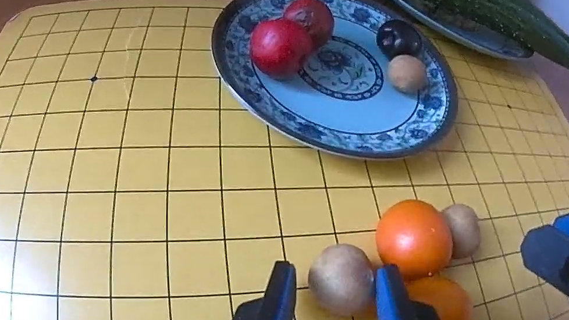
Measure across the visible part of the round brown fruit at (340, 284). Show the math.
Actual size ≈ 2.6 cm
Edges: (340, 244), (340, 315)
Apparent size = 315 - 244 = 71 px
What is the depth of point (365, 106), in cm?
19.2
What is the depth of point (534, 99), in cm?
27.7
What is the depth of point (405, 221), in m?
0.136
